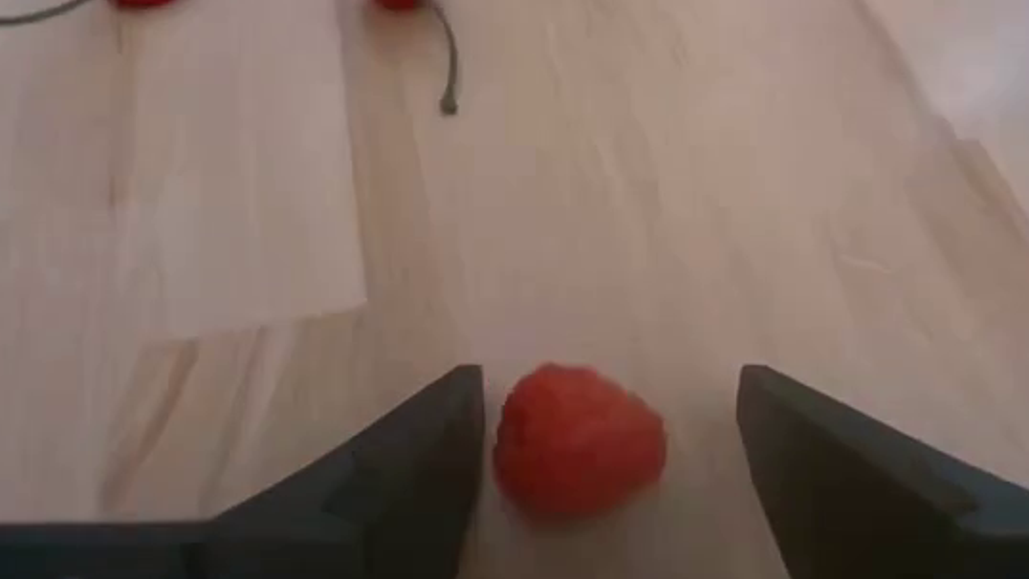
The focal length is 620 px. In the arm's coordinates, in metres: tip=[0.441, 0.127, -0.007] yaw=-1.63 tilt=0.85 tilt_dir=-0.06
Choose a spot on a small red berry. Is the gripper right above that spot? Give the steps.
Small red berry: pixel (580, 436)
Where the gripper would land: (620, 383)
Error right in the picture: about -0.007 m
Error up in the picture: about -0.011 m
Picture right, in the arm's axes = (cos(yaw), sin(yaw)) = (cos(-1.63), sin(-1.63)) = (-0.059, -0.998)
Picture up, in the arm's axes = (-sin(yaw), cos(yaw)) = (0.998, -0.059)
Move = error right * picture right + error up * picture up = -0.007 * (-0.059, -0.998) + (-0.011) * (0.998, -0.059) = (-0.011, 0.008) m
New position = tip + move = (0.441, 0.127) + (-0.011, 0.008) = (0.430, 0.135) m
Distance to move = sqrt((-0.011)^2 + 0.008^2) = 0.014 m
Lined up (within 0.02 m)? 0.014 < 0.02, so yes
